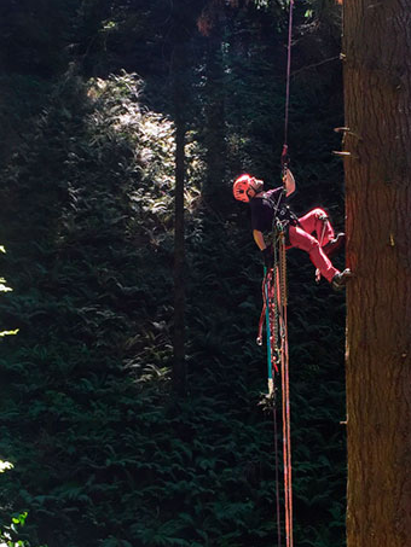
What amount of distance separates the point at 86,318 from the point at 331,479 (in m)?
4.65

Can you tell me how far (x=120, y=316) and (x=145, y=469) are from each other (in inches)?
116

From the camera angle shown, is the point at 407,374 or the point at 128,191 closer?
the point at 407,374

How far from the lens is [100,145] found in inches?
624

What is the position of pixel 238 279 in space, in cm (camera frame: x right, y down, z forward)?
(51, 9, 1315)

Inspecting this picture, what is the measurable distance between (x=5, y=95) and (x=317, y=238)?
12721mm

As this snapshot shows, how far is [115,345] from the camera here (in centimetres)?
1224

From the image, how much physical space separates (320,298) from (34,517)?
5.33 meters

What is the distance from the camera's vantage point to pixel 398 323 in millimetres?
3301

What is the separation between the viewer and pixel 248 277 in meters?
13.1

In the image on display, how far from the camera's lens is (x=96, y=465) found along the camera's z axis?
10319mm

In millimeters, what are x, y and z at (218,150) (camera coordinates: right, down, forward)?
(231, -2181, 15195)

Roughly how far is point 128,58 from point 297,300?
320 inches

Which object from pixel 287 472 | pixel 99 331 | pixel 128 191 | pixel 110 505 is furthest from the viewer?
pixel 128 191

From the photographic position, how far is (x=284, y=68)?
673 inches

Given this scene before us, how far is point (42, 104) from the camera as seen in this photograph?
17.3 m

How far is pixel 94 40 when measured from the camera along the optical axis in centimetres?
1807

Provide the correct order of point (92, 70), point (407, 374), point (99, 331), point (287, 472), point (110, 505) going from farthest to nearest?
point (92, 70) → point (99, 331) → point (110, 505) → point (287, 472) → point (407, 374)

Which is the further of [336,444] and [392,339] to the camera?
[336,444]

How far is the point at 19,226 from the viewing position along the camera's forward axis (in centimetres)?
1442

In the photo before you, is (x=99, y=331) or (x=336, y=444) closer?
(x=336, y=444)

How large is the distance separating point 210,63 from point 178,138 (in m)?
6.14

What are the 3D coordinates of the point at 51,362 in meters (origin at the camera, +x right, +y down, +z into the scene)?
(-2.12, 1.24, 11.96)
